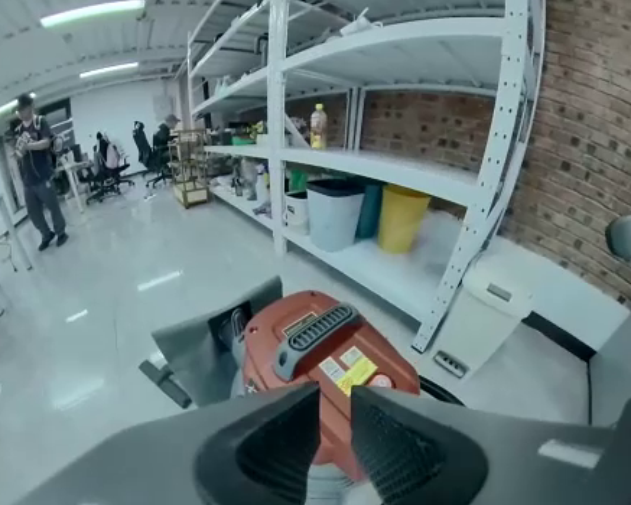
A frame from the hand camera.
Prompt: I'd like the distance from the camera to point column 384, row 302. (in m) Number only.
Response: 0.977

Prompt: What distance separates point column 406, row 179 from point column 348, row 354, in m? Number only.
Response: 0.526

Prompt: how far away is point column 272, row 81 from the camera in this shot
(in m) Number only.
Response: 0.918

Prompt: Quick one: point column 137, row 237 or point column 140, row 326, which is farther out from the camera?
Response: point column 137, row 237

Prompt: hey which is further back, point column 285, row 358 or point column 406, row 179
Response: point column 406, row 179

